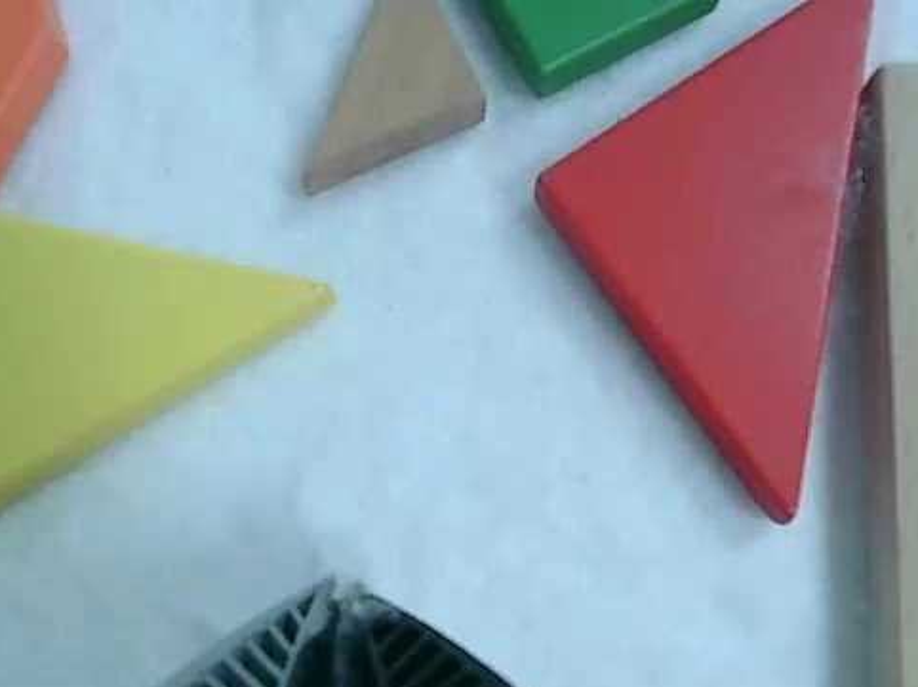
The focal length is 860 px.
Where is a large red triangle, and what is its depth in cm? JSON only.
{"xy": [732, 250], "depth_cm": 13.0}
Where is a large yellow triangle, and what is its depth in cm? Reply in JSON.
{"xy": [48, 381], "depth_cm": 13.6}
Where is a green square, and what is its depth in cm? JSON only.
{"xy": [589, 29], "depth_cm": 13.3}
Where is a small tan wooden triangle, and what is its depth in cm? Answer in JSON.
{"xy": [399, 98], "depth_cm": 13.7}
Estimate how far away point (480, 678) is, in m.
0.106
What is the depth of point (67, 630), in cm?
14.0
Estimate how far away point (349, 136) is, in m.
0.139
